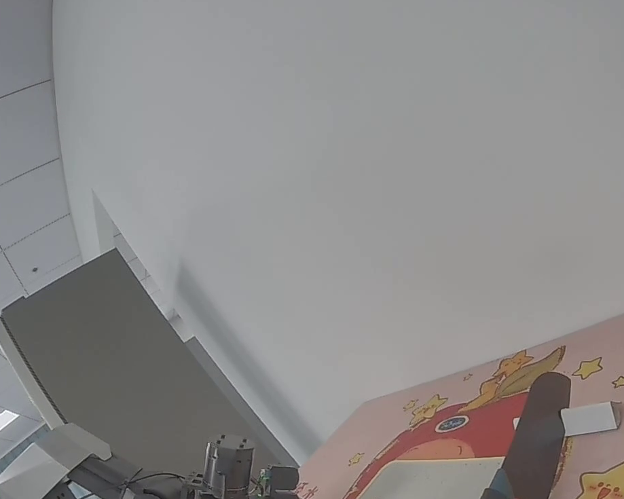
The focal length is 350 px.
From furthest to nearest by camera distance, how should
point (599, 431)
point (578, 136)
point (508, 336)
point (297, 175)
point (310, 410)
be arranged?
point (310, 410) > point (297, 175) > point (508, 336) > point (578, 136) > point (599, 431)

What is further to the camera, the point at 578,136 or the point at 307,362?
the point at 307,362

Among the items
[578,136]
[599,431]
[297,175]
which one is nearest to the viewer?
[599,431]

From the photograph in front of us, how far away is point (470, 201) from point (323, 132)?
29.6 centimetres

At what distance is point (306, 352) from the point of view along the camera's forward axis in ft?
3.210

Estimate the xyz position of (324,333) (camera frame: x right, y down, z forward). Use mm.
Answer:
(31, 211, 885)

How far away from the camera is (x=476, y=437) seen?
1.228 ft

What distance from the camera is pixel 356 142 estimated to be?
619mm

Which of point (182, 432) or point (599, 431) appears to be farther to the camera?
point (182, 432)

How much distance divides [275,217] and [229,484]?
0.618 meters

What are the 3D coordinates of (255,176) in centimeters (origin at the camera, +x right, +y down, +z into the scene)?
(-13.1, -17.3, 85.4)

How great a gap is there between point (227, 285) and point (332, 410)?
539mm

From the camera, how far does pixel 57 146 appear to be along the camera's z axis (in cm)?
208.2

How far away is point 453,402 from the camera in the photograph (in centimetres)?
51.4

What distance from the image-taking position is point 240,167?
881 mm

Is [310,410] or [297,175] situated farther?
[310,410]

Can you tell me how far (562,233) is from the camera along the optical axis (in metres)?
0.420

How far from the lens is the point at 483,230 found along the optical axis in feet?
1.664

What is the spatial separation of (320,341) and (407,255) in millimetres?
400

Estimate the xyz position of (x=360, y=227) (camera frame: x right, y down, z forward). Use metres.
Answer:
(0.091, -0.043, 0.684)

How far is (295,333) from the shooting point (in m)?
0.987

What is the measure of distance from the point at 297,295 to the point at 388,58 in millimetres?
588

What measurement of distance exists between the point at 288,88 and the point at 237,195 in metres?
0.339
